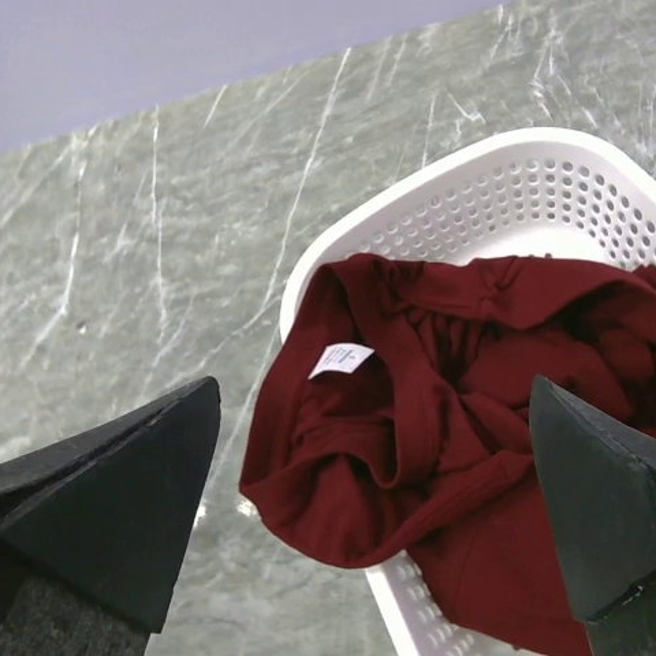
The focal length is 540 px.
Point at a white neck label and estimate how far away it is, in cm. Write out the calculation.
Position in the image: (339, 358)
Opposite edges: (317, 362), (372, 354)
Size in pixels = √((372 − 317)² + (362 − 354)²) = 56 px
Actual size ≈ 3.4 cm
Distance = focal length × actual size / size in pixels = 540 × 3.4 / 56 = 32.8 cm
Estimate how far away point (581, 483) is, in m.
0.108
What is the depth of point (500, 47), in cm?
51.0
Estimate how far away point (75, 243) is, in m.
0.572
